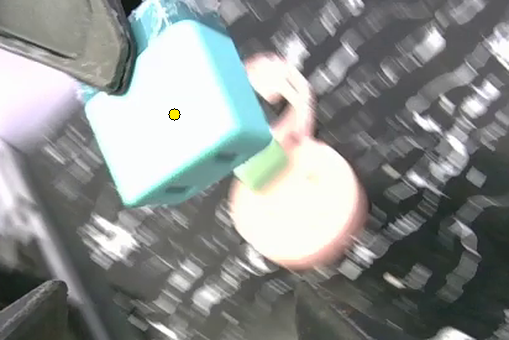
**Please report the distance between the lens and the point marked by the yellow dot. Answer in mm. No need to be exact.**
121 mm.

